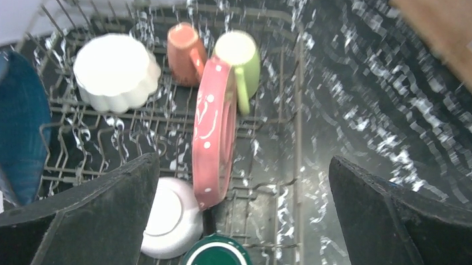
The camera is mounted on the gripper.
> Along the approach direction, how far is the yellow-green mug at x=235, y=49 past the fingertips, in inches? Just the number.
10.5
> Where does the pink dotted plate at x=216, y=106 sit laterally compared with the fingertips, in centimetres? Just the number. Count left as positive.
2.9
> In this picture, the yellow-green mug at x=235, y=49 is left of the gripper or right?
left
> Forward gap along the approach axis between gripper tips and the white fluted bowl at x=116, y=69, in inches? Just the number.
11.0
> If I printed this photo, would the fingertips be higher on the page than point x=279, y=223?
yes
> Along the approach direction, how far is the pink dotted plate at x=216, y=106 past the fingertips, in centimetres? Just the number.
11.7
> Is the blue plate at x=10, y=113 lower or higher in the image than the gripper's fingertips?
higher
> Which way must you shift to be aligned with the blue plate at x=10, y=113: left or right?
left
